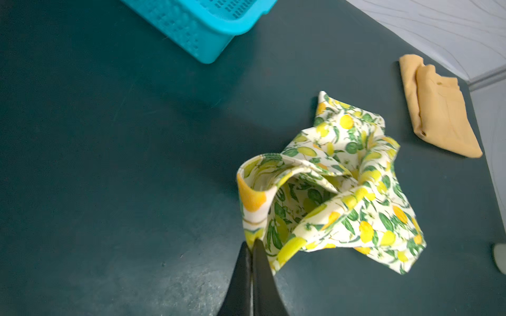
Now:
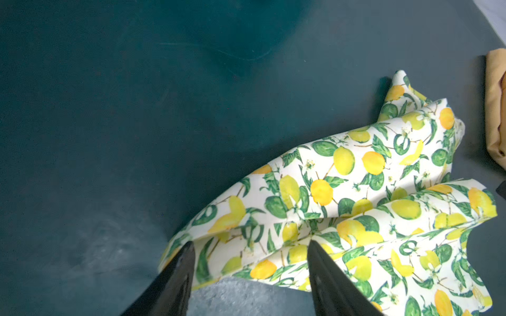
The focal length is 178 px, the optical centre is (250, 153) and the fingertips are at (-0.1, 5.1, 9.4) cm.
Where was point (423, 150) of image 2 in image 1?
[334, 147]
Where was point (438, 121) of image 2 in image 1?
[339, 126]
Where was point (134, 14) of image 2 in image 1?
[123, 97]
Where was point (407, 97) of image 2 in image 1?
[329, 110]
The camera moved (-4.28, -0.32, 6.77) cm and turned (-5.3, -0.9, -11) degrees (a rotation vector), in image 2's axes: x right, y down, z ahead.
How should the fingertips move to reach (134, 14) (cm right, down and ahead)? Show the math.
In image 1: (123, 97)
Lens distortion: small
Without the rotation = (123, 97) rotated by (5.3, 0.9, 11) degrees = (137, 55)
Parallax in y = 55 - 14 = 41 px
Pixels from centre = 55 - 153 = -98 px
Depth = (focal length * move down - pixels from centre * move ahead) / parallax = (178 * (-0.32) - (-98) * 6.77) / 41 = (-56.96 - (-663.46)) / 41 = 606.5 / 41 = 14.8 cm
Right of the camera ≈ -9.7 cm
Down from the camera ≈ -10.9 cm
From the fingertips = (right, down, depth) - fingertips = (-9.7, -10.9, 14.8) - (-0.1, 5.1, 9.4) = (-9.6, -16.0, 5.4) cm
Between the fingers? no
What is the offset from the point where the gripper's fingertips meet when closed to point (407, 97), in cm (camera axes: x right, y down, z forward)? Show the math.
In image 1: (329, 110)
Lens distortion: small
Without the rotation = (329, 110) rotated by (5.3, 0.9, 11) degrees = (343, 109)
Parallax in x = 343 - 407 = -64 px
Pixels from centre = 343 - 250 = 93 px
Depth = (focal length * move right - pixels from centre * move ahead) / parallax = (178 * (-4.28) - 93 * 6.77) / (-64) = (-761.84 - 629.61) / (-64) = -1391.45 / (-64) = 21.7 cm
Right of the camera ≈ 19.3 cm
Down from the camera ≈ -6.3 cm
From the fingertips = (right, down, depth) - fingertips = (19.3, -6.3, 21.7) - (-0.1, 5.1, 9.4) = (19.4, -11.4, 12.3) cm
Between the fingers? no
